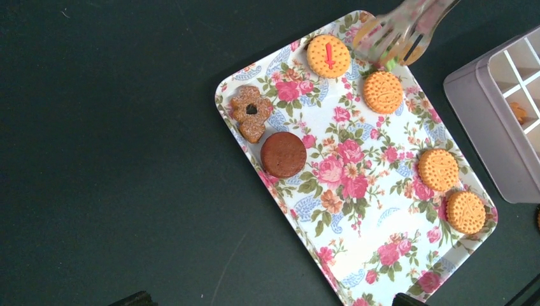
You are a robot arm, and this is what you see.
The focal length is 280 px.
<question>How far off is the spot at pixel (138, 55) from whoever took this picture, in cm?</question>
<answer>26.2 centimeters</answer>
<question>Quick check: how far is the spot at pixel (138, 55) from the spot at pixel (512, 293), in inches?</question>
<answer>19.4 inches</answer>
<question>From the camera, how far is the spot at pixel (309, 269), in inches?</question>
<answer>10.7 inches</answer>
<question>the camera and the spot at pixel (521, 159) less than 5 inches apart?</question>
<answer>No</answer>
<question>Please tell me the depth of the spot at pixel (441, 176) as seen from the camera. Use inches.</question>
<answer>12.1 inches</answer>
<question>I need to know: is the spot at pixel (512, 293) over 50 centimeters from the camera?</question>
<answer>No</answer>
